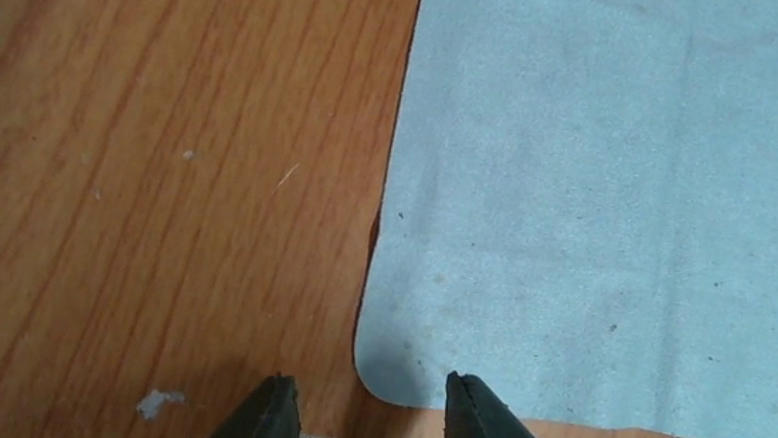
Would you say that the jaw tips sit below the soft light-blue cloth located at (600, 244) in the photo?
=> Yes.
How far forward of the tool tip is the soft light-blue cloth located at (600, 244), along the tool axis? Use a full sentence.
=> The remaining forward travel before the fingers are even with the soft light-blue cloth located at (600, 244) is 30 mm.
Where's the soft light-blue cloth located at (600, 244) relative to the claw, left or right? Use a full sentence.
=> Relative to the end effector, the soft light-blue cloth located at (600, 244) falls on the right.
